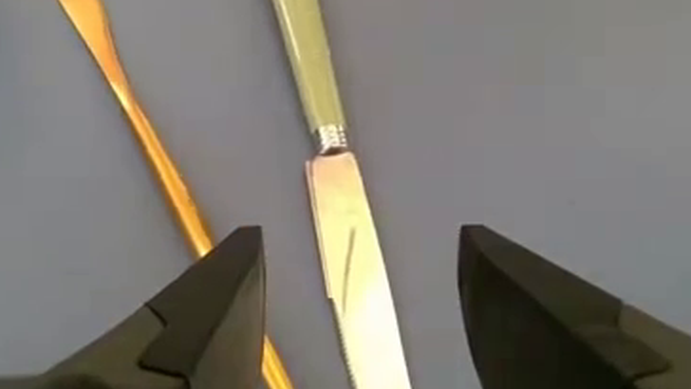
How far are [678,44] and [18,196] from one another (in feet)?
0.933

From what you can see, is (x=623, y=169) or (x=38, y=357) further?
(x=623, y=169)

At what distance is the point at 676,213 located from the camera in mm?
237

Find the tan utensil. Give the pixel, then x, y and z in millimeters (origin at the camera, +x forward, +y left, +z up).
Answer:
[150,154], at (210, 68, 14)

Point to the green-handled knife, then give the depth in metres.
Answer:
(331, 173), 0.218 metres

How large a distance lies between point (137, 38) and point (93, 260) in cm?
9.7

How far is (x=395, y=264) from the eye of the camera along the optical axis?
0.208 metres

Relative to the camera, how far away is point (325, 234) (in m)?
0.207

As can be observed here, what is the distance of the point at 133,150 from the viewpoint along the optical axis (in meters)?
0.213

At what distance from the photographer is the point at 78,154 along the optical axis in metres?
0.209

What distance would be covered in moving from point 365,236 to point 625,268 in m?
0.091

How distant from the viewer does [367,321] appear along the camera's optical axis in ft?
0.638

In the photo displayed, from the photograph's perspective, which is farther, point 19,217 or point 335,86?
point 335,86

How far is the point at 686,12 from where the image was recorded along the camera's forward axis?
300 mm

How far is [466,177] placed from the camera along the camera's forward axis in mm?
230

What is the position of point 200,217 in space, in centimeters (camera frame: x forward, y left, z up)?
(20.3, 4.8, -0.7)

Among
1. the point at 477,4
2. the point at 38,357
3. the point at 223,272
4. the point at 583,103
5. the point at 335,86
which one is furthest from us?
the point at 477,4

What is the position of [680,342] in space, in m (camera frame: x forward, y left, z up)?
(0.069, -0.035, -0.016)

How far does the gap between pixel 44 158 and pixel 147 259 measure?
0.177ft
